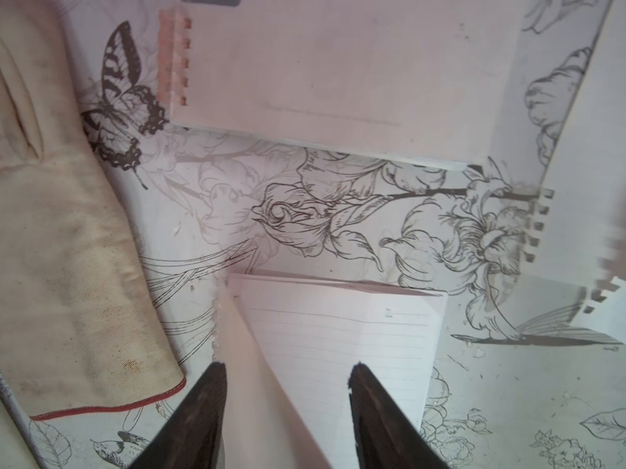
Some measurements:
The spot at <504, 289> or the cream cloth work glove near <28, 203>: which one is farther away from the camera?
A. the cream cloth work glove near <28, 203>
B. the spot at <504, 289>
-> B. the spot at <504, 289>
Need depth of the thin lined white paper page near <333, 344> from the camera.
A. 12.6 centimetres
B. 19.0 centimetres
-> B. 19.0 centimetres
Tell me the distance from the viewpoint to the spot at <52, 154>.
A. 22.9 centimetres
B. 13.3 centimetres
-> B. 13.3 centimetres
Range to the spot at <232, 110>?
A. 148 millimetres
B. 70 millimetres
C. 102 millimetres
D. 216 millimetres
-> A. 148 millimetres
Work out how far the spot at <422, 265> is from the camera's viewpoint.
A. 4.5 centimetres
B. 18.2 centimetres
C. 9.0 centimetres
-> B. 18.2 centimetres
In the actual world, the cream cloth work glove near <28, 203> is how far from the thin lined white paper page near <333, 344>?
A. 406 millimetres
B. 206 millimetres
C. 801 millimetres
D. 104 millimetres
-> B. 206 millimetres
